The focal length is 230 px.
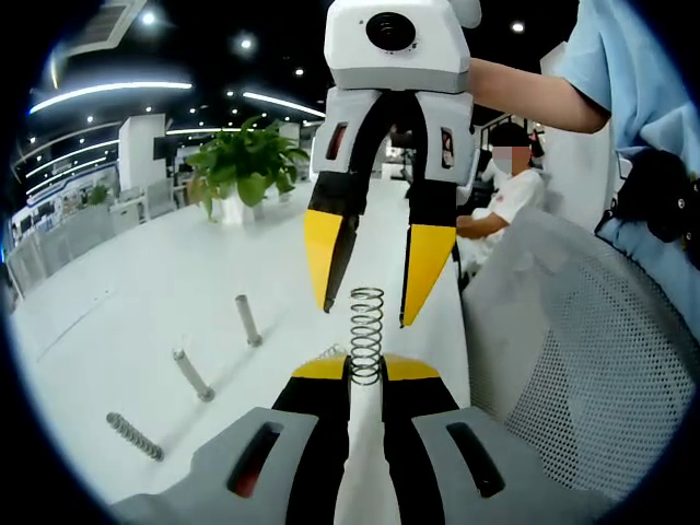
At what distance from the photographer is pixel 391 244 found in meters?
0.481

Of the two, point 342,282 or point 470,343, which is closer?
point 470,343

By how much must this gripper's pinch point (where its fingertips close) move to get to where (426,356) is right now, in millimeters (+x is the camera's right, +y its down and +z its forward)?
(64, 41, 94)

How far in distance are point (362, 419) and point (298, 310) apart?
0.161m

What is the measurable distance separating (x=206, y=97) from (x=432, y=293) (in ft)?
18.600

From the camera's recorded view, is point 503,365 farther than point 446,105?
Yes

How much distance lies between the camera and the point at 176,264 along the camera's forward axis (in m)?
0.372

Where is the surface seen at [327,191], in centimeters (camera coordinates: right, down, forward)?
(-1.5, -3.2, 11.2)

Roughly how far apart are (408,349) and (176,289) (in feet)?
1.180

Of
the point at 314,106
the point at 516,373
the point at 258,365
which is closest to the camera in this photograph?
the point at 516,373

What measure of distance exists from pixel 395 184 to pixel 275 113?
4.998 m

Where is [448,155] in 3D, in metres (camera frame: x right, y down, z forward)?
(0.045, -0.050, 0.102)

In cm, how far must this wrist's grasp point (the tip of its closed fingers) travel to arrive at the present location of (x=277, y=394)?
10.7

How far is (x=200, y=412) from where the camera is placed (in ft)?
0.419

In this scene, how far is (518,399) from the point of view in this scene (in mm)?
134

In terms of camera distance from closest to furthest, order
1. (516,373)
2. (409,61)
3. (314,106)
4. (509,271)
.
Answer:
(409,61)
(516,373)
(509,271)
(314,106)

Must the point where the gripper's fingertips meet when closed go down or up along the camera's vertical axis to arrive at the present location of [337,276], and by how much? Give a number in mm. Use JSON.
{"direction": "up", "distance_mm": 48}

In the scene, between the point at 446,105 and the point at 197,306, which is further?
the point at 197,306

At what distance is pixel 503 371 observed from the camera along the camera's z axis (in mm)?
164

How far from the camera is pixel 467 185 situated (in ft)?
0.327

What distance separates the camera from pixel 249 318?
0.203 meters

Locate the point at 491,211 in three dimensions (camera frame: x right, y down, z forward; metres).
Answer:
(0.584, -0.194, 0.885)

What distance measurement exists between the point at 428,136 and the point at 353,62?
5.7 cm

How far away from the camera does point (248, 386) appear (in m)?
0.166

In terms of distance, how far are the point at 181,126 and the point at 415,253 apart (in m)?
6.107

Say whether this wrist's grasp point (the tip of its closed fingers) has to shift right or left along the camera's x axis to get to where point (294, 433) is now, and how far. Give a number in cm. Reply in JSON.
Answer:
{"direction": "left", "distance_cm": 2.2}

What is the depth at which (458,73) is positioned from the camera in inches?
3.25
